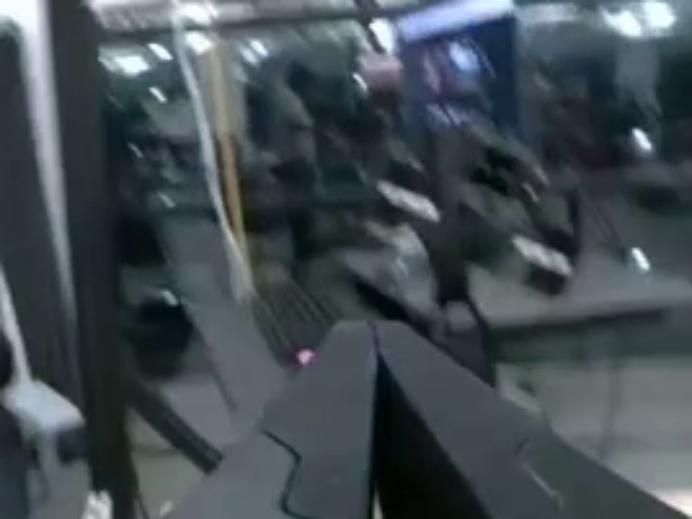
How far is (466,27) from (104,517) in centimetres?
272.5

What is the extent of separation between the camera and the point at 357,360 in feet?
0.309

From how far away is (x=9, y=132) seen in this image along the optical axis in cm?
225.5

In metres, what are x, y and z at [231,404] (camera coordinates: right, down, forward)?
(-0.183, 0.226, 1.341)

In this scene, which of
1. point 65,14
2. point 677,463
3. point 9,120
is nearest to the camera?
point 65,14

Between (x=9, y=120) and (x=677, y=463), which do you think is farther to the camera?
(x=677, y=463)

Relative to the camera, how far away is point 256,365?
148.9 cm

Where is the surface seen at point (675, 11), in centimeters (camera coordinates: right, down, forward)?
(130.8, -99.3, 342.1)

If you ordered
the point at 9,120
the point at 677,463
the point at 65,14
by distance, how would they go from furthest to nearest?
1. the point at 677,463
2. the point at 9,120
3. the point at 65,14

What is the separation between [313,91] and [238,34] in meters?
0.367

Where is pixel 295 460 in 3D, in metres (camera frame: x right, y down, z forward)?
(-0.004, 0.016, 0.070)

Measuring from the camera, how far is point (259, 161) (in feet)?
11.114

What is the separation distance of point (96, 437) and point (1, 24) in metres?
1.807

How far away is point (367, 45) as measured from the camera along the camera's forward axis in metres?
3.278

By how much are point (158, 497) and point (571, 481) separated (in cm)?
86.1

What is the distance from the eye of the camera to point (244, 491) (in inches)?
2.58

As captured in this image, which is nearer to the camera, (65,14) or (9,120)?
(65,14)

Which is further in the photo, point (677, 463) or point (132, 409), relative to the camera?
point (677, 463)

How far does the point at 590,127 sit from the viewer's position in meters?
3.515

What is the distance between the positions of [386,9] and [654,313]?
2.107m

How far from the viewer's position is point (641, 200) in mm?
3553

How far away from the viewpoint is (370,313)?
1.743 m

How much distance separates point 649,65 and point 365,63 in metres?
1.162
